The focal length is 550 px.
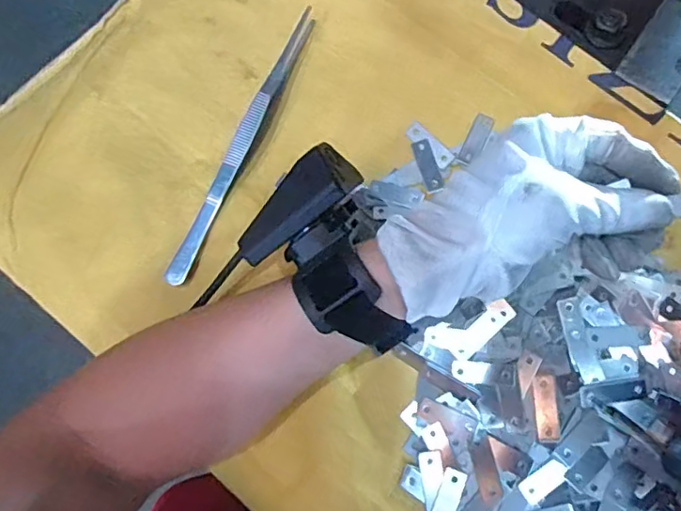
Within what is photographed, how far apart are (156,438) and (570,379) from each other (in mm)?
216

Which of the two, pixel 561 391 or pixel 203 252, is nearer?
pixel 561 391

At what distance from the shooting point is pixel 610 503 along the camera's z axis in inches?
10.94

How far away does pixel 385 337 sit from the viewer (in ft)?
0.926

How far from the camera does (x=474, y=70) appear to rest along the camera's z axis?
357mm

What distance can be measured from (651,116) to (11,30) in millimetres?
1592

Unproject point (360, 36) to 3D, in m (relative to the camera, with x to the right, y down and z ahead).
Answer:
(0.015, -0.147, 0.366)

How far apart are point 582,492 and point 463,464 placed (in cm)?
6.4

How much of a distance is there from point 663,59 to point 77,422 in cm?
38.8

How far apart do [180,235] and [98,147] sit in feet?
0.259

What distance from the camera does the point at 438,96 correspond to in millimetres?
361

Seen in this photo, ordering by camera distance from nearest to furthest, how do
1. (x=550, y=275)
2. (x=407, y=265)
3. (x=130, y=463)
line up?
(x=407, y=265)
(x=130, y=463)
(x=550, y=275)

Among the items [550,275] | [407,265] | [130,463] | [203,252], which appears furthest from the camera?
[203,252]

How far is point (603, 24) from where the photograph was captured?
33.9 cm

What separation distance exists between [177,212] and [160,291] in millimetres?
50

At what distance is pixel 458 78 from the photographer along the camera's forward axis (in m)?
0.360

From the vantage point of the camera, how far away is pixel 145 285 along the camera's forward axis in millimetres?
354

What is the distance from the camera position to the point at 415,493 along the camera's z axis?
30.2 cm

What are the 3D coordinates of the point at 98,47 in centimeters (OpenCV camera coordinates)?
(-16.6, -14.5, 40.0)

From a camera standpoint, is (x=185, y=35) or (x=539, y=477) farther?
(x=185, y=35)

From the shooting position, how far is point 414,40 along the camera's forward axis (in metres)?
0.362

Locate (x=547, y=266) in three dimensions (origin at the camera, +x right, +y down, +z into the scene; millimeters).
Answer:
(121, 6, 310)

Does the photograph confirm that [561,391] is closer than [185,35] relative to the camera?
Yes
